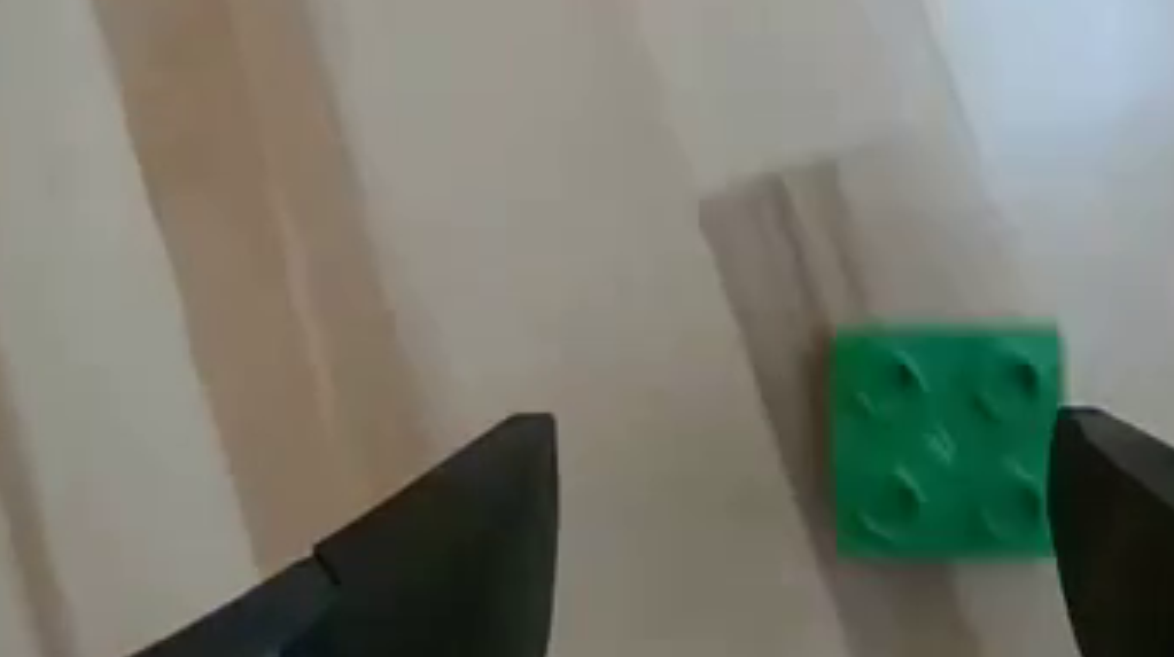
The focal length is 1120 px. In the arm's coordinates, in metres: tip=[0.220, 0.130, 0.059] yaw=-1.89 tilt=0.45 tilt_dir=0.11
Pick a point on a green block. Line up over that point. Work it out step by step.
Green block: pixel (945, 442)
Going straight down, the gripper lands at: (833, 421)
Offset right in the picture ~ 0.015 m
Offset up in the picture ~ -0.002 m
Picture right, in the arm's axes = (cos(yaw), sin(yaw)) = (cos(-1.89), sin(-1.89)) = (-0.314, -0.949)
Picture up, in the arm's axes = (-sin(yaw), cos(yaw)) = (0.949, -0.314)
Move = offset right * picture right + offset up * picture up = 0.015 * (-0.314, -0.949) + (-0.002) * (0.949, -0.314) = (-0.007, -0.014) m
New position = tip + move = (0.220, 0.130) + (-0.007, -0.014) = (0.213, 0.116) m
Length of the move = sqrt((-0.007)**2 + (-0.014)**2) = 0.016 m
Already lined up (within 0.02 m)? 0.016 < 0.02, so yes
